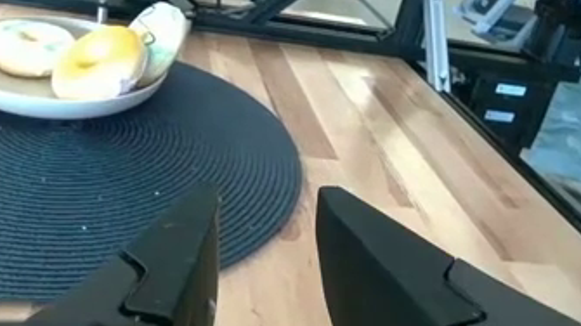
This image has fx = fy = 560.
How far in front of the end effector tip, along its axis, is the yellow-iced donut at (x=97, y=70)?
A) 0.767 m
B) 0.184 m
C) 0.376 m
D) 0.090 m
C) 0.376 m
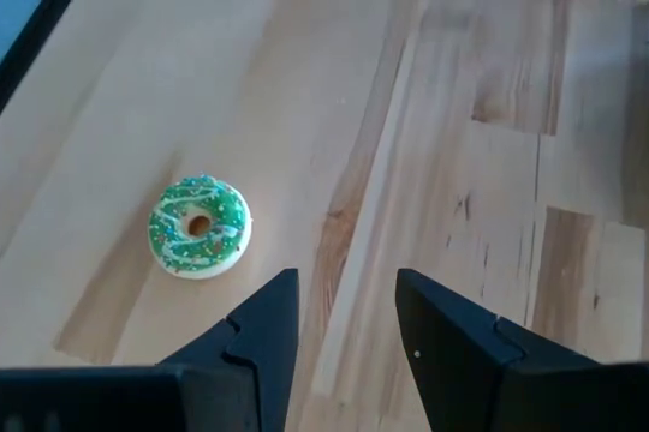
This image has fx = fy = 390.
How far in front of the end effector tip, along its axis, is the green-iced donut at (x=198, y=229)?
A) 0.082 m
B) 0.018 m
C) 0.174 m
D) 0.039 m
A) 0.082 m
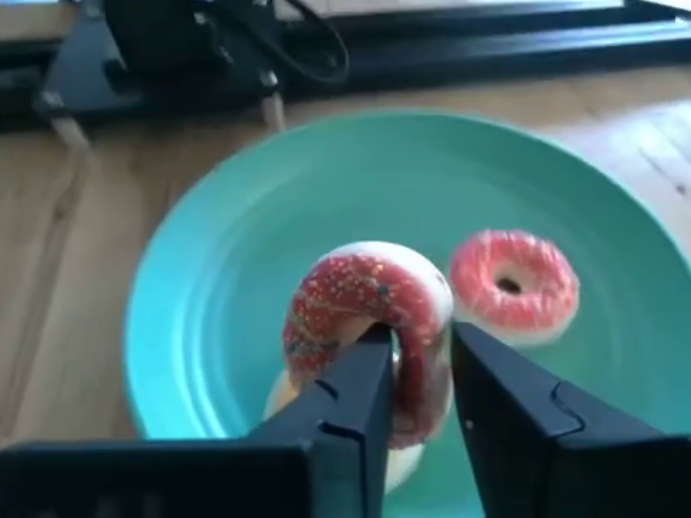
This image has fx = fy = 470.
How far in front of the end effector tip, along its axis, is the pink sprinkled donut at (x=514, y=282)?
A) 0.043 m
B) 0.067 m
B) 0.067 m
